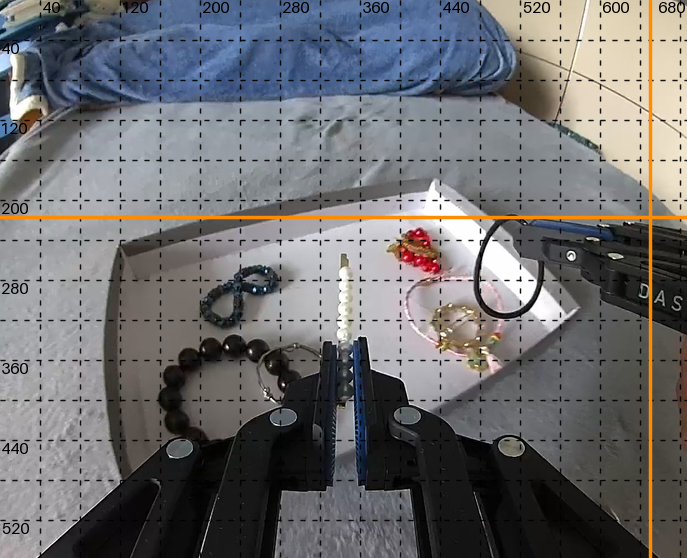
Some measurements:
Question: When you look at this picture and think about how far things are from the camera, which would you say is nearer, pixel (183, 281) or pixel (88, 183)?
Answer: Pixel (183, 281).

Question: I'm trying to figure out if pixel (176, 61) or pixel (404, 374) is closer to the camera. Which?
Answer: Pixel (404, 374).

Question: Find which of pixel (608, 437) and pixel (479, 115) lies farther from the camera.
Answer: Pixel (479, 115).

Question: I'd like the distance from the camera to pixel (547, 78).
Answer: 43.4 inches.

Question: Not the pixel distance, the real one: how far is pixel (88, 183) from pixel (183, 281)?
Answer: 10.5 inches.

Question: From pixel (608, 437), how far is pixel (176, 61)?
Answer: 37.2 inches.

